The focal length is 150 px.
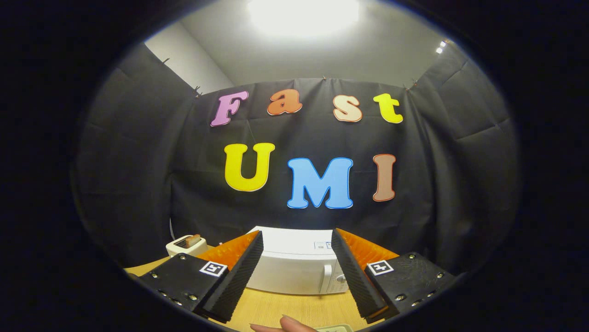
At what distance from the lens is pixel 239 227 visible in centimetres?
74.7

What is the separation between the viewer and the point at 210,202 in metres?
0.762

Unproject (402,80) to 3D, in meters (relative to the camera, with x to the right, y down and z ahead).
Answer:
(1.595, -1.619, 1.449)

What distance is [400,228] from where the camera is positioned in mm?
681

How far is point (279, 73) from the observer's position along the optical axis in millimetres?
1836

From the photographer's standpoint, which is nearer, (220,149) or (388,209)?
(388,209)

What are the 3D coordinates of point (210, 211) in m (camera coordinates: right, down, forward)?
(-0.524, 0.267, 0.755)

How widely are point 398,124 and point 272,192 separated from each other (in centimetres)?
90.0

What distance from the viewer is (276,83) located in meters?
0.923

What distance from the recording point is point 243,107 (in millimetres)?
877

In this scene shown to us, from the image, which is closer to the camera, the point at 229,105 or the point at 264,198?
the point at 264,198

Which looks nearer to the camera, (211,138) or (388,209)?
(388,209)

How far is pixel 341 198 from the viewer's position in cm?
71.9

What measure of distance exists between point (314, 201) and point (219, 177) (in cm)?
55.1

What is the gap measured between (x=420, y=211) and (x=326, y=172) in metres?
0.652

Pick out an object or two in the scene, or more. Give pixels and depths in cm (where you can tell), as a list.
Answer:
- white toaster [184,246]: 39.8 cm
- white microwave [295,263]: 35.9 cm
- wooden table [280,308]

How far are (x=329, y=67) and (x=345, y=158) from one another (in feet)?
6.110

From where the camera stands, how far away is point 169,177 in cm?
74.6
